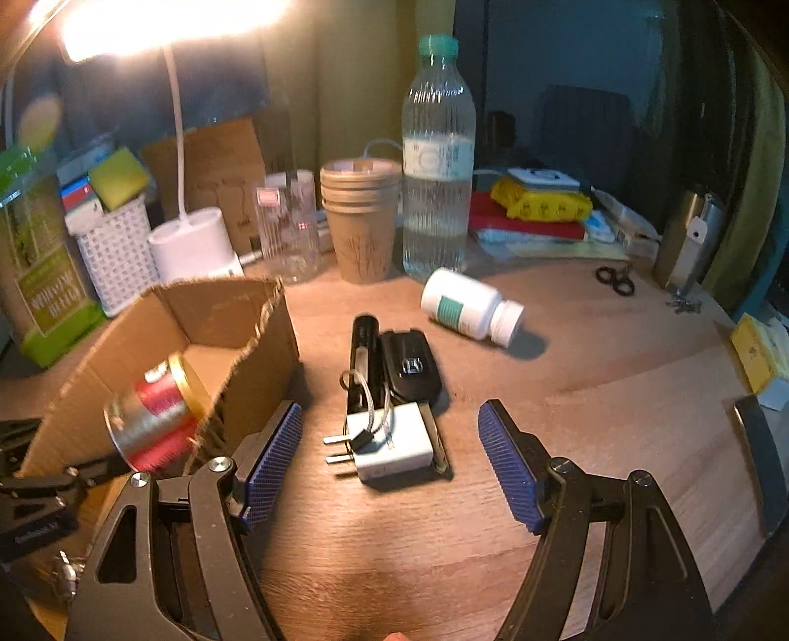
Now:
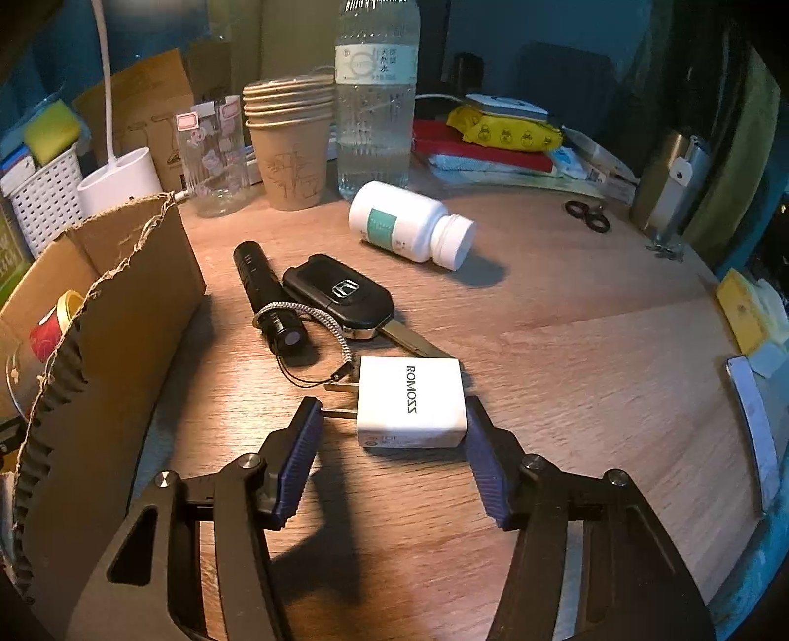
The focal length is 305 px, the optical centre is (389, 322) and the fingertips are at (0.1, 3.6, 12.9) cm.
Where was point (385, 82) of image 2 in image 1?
[450, 178]
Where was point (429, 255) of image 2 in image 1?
[488, 334]
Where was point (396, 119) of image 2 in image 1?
[456, 208]
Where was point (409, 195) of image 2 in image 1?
[473, 283]
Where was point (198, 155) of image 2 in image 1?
[277, 228]
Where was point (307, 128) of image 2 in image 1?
[380, 214]
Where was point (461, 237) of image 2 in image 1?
[515, 321]
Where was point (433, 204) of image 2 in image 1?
[493, 293]
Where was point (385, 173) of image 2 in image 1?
[444, 251]
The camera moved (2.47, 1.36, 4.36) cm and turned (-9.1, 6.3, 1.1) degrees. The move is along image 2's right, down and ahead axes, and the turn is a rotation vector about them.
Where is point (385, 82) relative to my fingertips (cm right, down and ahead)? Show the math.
In image 1: (450, 178)
Lens distortion: too large to triangulate
Depth ≈ 16.2 cm
Right of the camera ≈ -0.3 cm
Down from the camera ≈ -16.5 cm
Offset = (right, down, depth) − fingertips = (-0.3, -16.5, 16.2) − (0.1, 3.6, 12.9) = (-0.4, -20.1, 3.3) cm
Would the fingertips close on that exact spot? no
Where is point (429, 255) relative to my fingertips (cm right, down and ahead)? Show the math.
In image 1: (488, 334)
Lens distortion: too large to triangulate
Depth ≈ 18.3 cm
Right of the camera = (x − centre x) × depth / focal length = (429 − 389) × 18.3 / 305 = 2.4 cm
Down from the camera = (y − centre y) × depth / focal length = (255 − 322) × 18.3 / 305 = -4.0 cm
Offset = (right, down, depth) − fingertips = (2.4, -4.0, 18.3) − (0.1, 3.6, 12.9) = (2.3, -7.6, 5.4) cm
Would the fingertips close on that exact spot? no
